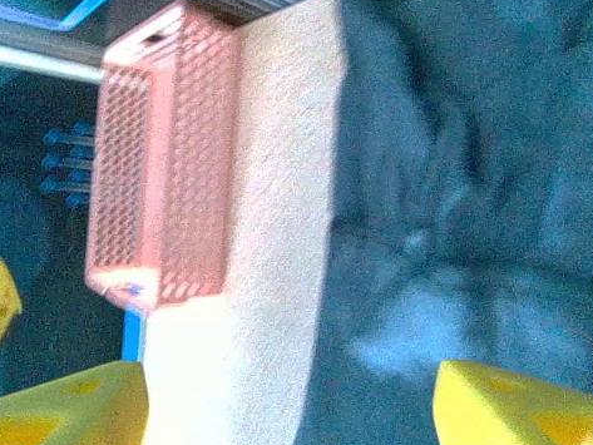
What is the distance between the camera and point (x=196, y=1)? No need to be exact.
Around 51 centimeters.
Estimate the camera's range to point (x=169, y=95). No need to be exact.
About 51 centimeters.
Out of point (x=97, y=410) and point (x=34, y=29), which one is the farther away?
It's point (x=34, y=29).
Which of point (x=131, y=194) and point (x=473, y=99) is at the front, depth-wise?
Closer: point (x=473, y=99)
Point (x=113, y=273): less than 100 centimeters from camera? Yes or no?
yes
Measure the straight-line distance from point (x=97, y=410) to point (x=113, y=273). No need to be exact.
Estimated: 68 centimeters.
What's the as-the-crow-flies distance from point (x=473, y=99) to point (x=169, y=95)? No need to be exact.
~32 centimeters
